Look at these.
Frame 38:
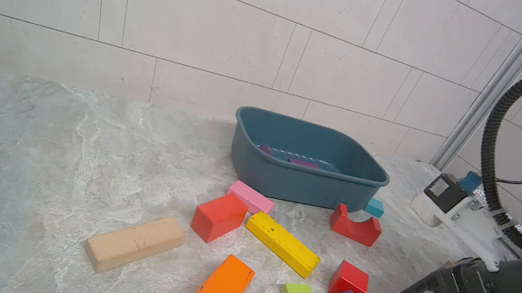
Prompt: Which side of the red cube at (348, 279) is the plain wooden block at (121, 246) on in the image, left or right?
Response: Left.

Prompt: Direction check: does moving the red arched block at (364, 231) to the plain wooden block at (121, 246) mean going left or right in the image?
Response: Left.

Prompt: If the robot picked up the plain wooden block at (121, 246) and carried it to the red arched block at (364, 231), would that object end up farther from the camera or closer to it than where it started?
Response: Farther.

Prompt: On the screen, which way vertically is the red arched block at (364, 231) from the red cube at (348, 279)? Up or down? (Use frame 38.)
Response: Up.

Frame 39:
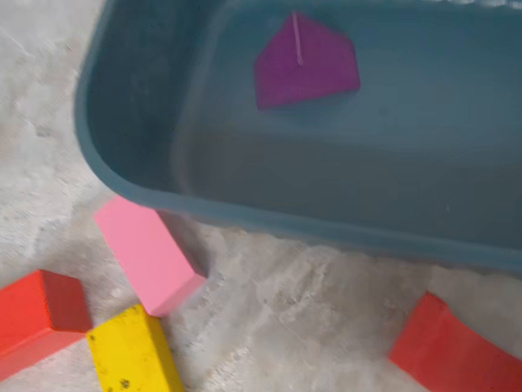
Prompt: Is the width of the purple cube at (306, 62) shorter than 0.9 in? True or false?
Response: False.

